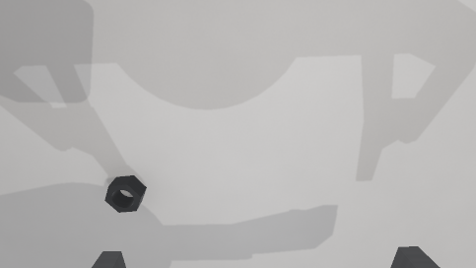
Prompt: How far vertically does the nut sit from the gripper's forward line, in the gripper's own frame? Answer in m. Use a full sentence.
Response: The up/down offset of the nut from the tool axis, in the gripper's own frame, is 0.008 m up.

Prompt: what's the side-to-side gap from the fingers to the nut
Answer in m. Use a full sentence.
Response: With respect to the gripper tips, the lateral displacement of the nut is 0.067 m left.

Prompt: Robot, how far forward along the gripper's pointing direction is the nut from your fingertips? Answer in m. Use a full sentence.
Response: The approach-axis offset between the TCP and the nut is 0.030 m.

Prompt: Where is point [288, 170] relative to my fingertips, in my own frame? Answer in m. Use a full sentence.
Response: My fingers reach point [288, 170] once I move 0.018 m right, 0.023 m up and 0.032 m forward.

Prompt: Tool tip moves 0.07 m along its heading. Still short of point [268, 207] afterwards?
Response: No

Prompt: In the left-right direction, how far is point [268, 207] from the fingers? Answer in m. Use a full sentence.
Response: The left-right offset of point [268, 207] with respect to the end effector is 0.010 m right.

